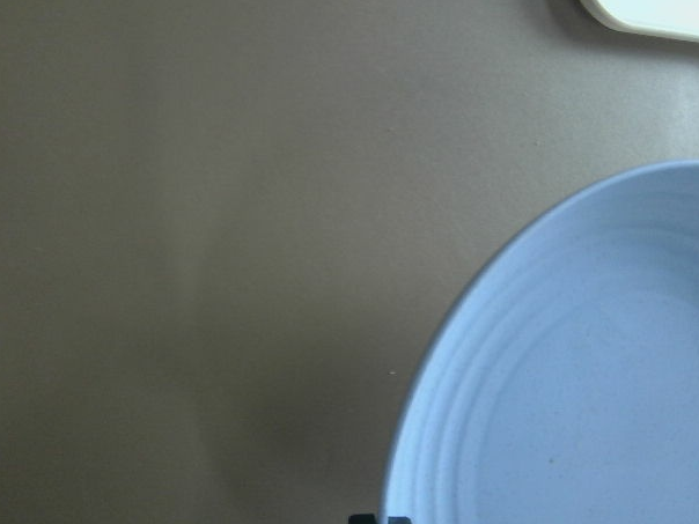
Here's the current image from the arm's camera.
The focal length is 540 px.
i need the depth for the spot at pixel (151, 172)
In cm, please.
20.5 centimeters

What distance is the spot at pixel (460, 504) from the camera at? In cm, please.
18.3 centimeters

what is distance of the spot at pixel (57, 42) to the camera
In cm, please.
19.2 centimeters

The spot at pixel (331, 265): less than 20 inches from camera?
Yes

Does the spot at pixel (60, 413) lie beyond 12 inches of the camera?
No

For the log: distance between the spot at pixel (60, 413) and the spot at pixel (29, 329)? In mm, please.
34 millimeters

